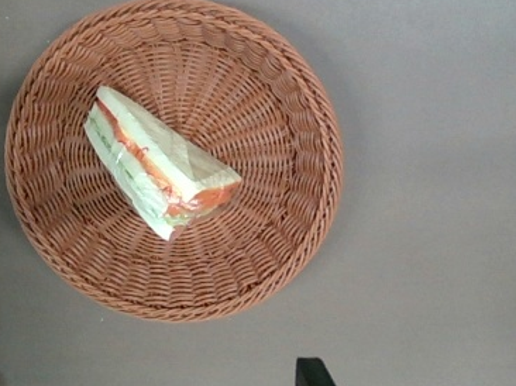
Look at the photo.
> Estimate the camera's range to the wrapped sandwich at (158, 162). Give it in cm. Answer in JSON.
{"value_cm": 42.3}
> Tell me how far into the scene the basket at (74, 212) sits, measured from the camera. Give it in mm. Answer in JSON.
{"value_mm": 523}
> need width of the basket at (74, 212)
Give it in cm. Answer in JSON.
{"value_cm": 28.9}
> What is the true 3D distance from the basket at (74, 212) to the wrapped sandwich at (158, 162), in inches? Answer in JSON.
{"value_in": 5.7}
